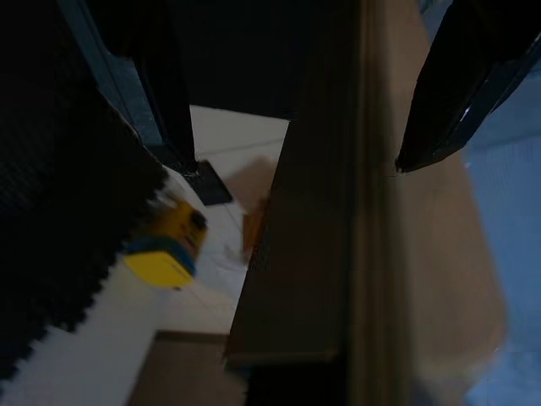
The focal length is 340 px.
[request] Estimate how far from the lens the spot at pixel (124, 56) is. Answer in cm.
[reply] 6.4 centimetres
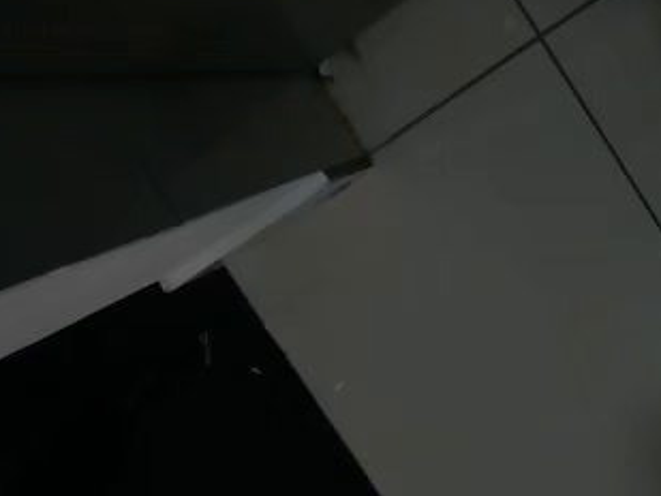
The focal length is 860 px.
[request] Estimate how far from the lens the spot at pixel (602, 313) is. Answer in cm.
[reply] 63.1 centimetres
